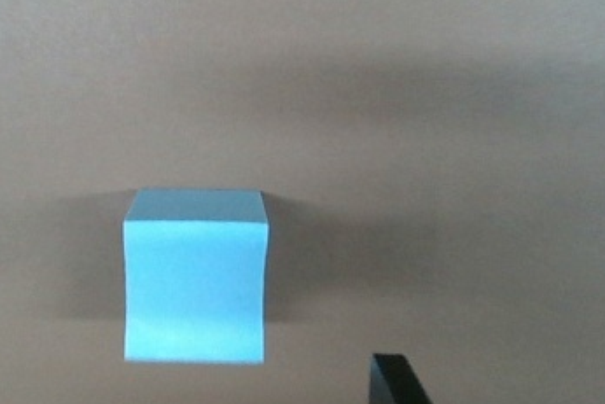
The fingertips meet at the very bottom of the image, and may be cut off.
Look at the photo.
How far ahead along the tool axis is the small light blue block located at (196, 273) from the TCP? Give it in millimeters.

110 millimeters

